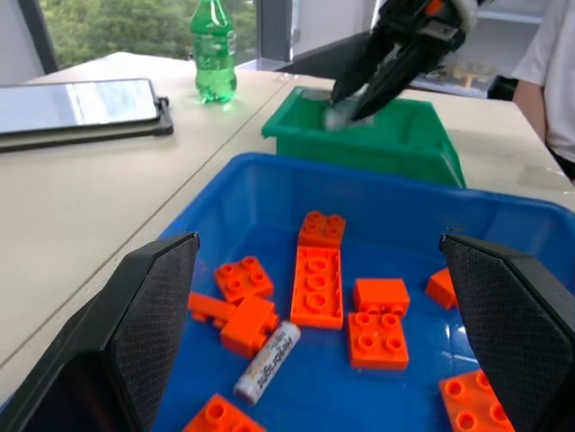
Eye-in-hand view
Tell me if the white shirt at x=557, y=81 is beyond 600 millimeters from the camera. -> Yes.
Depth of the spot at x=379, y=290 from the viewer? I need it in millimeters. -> Approximately 222 millimeters.
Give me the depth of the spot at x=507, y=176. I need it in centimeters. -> Approximately 40.6 centimeters.
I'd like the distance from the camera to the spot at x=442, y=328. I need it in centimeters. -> Approximately 21.9 centimeters.
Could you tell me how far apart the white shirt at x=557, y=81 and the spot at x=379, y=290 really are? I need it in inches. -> Approximately 36.1 inches.
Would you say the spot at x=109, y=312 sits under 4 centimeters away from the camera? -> No.
